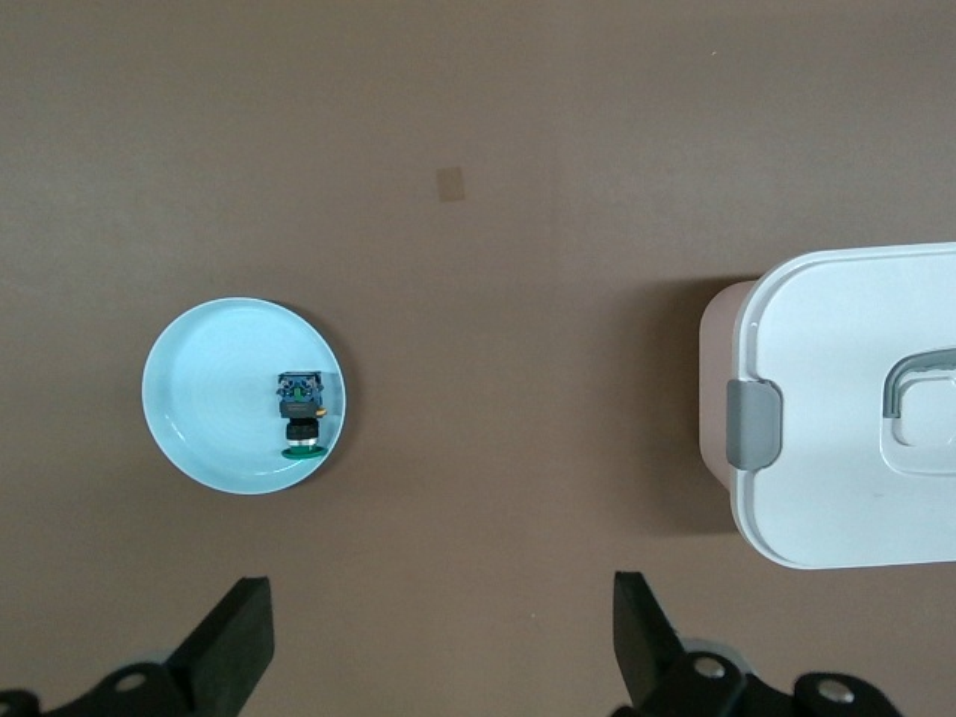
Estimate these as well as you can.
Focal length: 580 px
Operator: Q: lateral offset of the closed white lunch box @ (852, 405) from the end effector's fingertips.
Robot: Right by 27 cm
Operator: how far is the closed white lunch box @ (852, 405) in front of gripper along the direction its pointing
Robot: 25 cm
